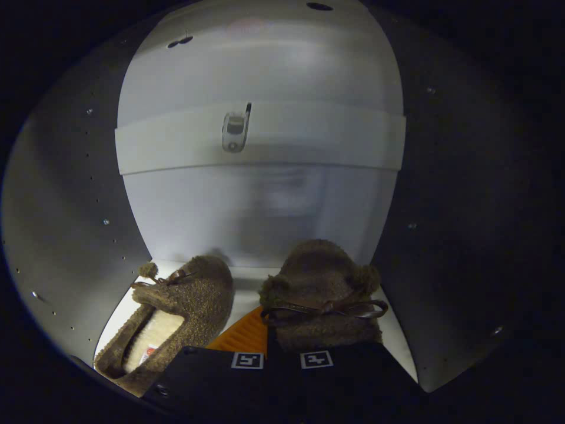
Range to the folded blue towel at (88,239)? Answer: No folded blue towel in view, so I can't say.
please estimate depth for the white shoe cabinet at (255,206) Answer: 21.5 centimeters
